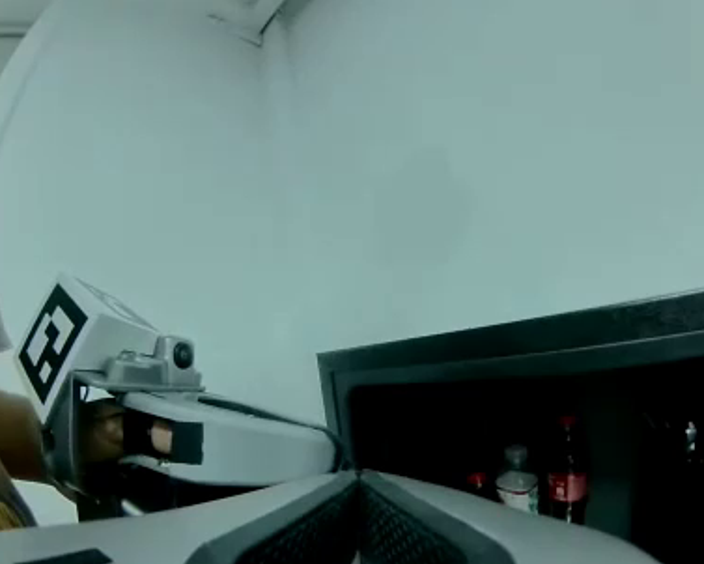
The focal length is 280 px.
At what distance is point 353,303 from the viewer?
0.767 m

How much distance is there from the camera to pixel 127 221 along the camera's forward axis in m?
0.696

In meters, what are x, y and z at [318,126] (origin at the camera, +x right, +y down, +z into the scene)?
(-0.118, -0.543, 0.937)

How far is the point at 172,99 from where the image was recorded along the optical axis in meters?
0.874

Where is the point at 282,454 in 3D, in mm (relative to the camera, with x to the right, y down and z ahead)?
(-38, 91, 132)

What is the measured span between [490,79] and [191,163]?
2.973 feet

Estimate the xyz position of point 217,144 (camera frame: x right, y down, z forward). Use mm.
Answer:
(-485, -508, 950)

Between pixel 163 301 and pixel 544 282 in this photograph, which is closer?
pixel 544 282

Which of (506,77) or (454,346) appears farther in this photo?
(506,77)

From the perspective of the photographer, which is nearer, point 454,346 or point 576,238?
point 454,346

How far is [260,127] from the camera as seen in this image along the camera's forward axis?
1.094m

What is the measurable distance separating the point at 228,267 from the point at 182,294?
0.550 feet

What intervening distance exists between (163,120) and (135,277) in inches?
22.52

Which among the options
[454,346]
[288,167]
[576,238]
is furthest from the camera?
[288,167]

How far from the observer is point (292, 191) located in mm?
985

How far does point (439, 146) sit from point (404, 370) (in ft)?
2.031

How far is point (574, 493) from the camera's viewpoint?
0.256 meters

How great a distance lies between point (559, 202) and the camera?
46.7 centimetres

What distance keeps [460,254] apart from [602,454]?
1.513 feet

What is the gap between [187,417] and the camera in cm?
12.4

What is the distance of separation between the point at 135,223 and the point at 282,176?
1.739 ft

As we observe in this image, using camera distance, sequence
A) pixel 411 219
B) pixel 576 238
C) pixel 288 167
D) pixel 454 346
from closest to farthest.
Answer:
pixel 454 346, pixel 576 238, pixel 411 219, pixel 288 167

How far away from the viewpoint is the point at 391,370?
0.214 m
